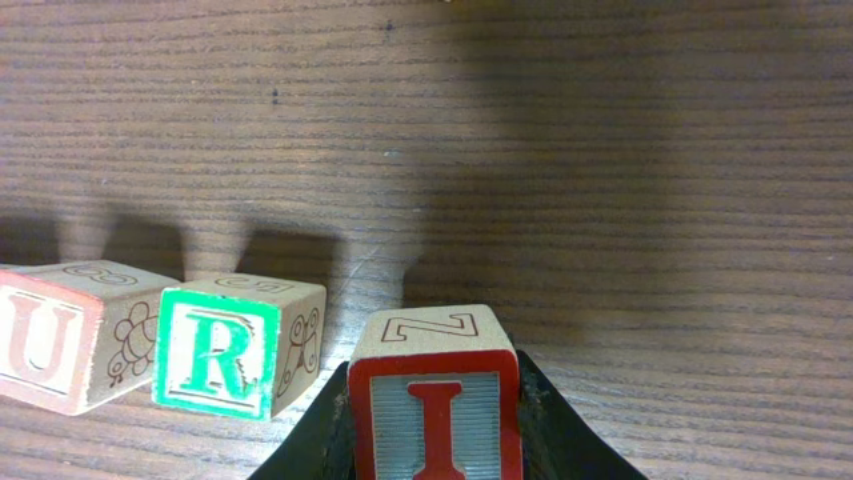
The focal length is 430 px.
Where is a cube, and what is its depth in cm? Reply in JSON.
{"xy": [433, 364], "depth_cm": 7.6}
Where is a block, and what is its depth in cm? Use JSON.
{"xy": [241, 320], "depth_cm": 9.8}
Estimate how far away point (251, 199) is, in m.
0.128
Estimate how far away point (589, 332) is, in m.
0.118
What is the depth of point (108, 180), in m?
0.134
